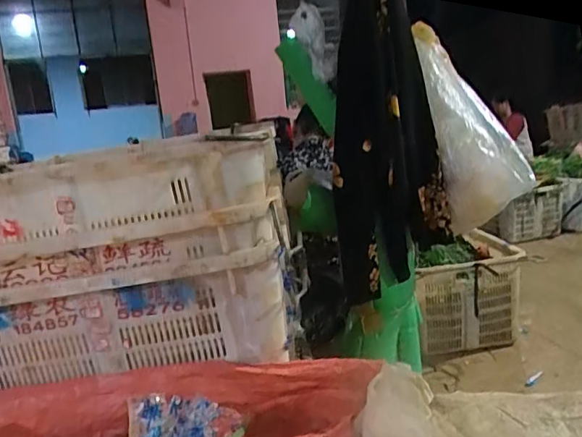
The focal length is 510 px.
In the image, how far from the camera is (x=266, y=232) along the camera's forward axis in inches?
36.55

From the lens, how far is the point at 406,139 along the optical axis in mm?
1132

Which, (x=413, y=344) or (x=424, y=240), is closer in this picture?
(x=424, y=240)

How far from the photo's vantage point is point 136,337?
35.45 inches

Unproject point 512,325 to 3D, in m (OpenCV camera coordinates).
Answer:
(0.921, 0.445, 2.144)

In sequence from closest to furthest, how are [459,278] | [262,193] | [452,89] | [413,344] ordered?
[262,193] < [452,89] < [413,344] < [459,278]

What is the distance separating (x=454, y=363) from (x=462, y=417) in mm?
1229

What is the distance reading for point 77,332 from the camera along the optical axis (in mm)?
883

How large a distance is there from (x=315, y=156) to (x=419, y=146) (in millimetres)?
819

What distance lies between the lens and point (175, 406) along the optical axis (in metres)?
0.805

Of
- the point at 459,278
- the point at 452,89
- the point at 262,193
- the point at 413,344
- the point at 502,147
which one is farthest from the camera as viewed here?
the point at 459,278

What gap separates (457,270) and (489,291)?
0.160 m

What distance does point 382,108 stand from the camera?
1.112m

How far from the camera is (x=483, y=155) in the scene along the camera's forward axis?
3.625 ft

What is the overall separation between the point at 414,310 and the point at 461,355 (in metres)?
0.922

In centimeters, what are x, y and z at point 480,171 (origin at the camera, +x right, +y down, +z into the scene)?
(40.8, -10.2, 110.9)

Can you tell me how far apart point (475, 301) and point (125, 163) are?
166.0cm

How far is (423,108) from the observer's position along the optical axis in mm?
1130

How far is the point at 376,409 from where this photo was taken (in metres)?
0.816

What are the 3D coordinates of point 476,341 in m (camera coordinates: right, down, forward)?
(0.762, 0.507, 2.113)

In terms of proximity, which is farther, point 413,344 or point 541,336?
point 541,336

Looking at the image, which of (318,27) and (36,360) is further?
(318,27)

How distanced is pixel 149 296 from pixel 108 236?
0.121 meters
